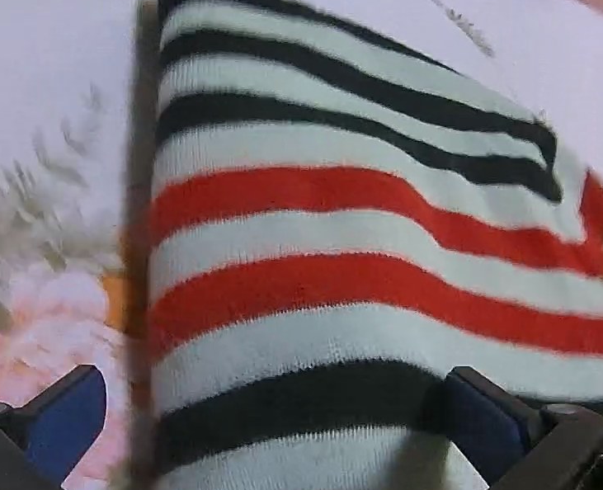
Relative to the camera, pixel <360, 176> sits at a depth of 19.0 cm.
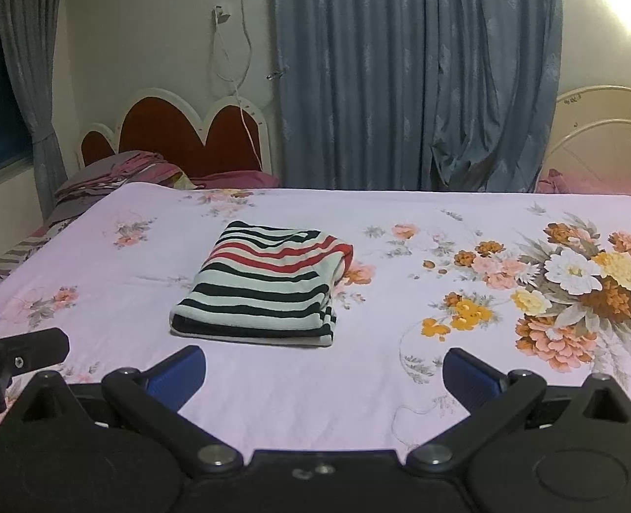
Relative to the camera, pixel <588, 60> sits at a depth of 138.4 cm.
